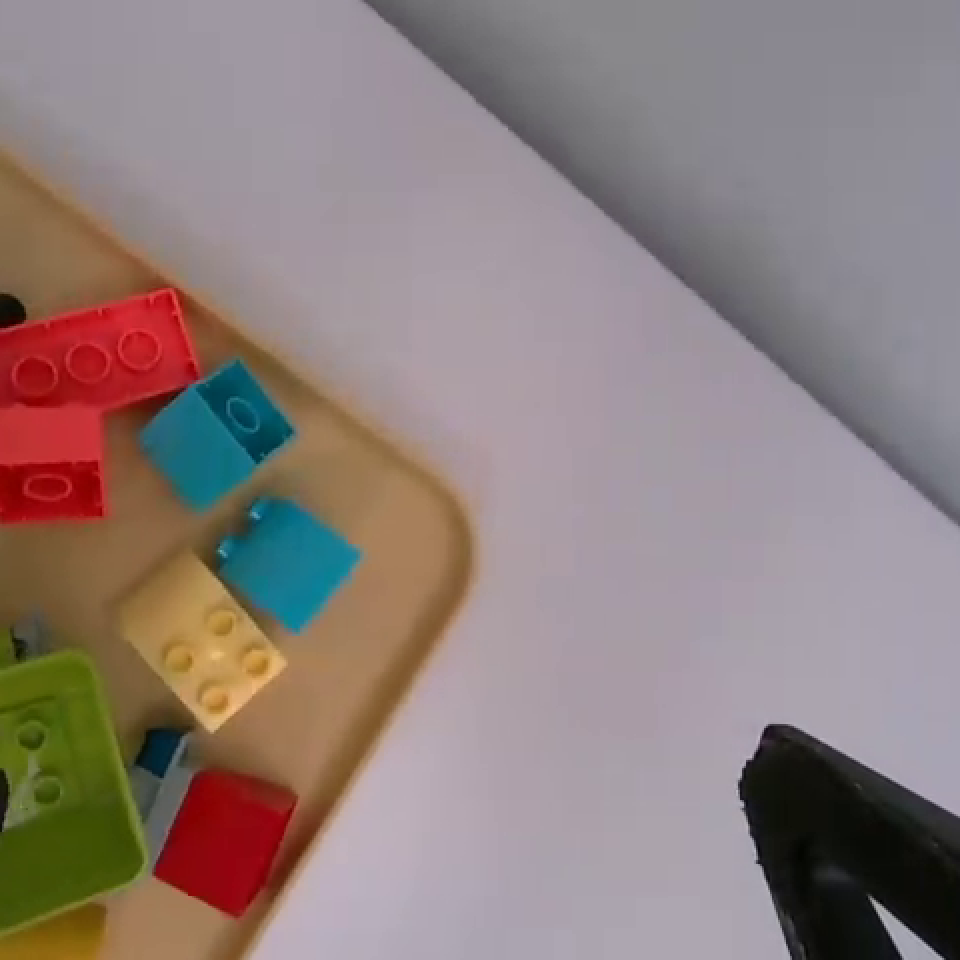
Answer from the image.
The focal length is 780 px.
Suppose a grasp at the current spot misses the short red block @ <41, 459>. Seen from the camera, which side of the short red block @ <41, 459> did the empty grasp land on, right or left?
right
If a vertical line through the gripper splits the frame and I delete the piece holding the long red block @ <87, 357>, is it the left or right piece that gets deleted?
left
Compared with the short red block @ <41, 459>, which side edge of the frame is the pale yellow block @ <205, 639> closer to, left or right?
right
